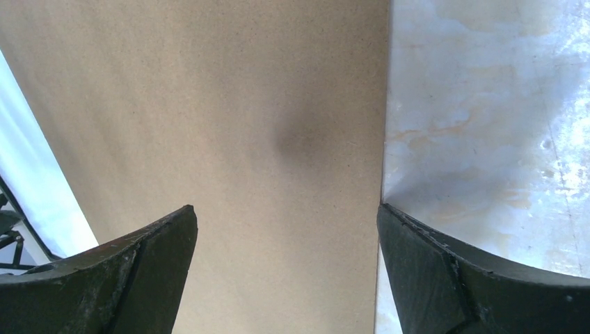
Operator: How much further along its pointing direction must the tool tip go to reach the level of the cardboard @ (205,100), in inches? Tell me briefly.
Robot: About 2.5 in.
Operator: Can you confirm the jaws are lined up with the cardboard to within 1 in? Answer yes or no.
Robot: No
